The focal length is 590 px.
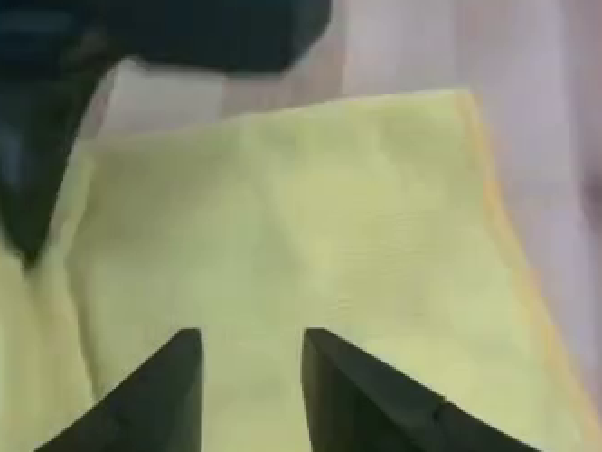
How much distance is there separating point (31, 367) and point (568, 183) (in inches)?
7.59

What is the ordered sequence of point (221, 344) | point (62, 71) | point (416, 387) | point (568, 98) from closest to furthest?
point (416, 387) → point (62, 71) → point (221, 344) → point (568, 98)

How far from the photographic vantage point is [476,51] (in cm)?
25.4

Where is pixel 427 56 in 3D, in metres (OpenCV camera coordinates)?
(0.049, -0.068, 0.250)

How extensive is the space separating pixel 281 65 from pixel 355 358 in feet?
0.191

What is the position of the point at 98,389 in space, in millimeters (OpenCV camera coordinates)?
(-62, 51, 172)

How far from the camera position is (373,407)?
76 millimetres

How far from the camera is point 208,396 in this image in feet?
0.576

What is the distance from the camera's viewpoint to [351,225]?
209 millimetres

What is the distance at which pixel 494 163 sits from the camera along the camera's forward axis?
228mm

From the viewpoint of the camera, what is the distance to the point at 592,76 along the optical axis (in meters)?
0.253

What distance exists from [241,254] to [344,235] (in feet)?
0.118

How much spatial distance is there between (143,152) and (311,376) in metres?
0.138

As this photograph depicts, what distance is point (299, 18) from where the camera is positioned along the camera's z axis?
4.46 inches

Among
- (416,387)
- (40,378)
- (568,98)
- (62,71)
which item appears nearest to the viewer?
(416,387)

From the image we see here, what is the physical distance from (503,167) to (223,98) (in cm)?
10.6

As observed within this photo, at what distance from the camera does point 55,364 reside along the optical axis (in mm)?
167

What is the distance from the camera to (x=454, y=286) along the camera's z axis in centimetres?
20.3

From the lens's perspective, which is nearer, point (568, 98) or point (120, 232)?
point (120, 232)

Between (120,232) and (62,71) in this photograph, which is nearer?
(62,71)

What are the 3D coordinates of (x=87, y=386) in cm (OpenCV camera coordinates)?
(-6.6, 5.0, 17.2)

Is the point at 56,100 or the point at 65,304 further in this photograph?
the point at 65,304

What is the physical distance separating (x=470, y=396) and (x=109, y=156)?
14.6 centimetres
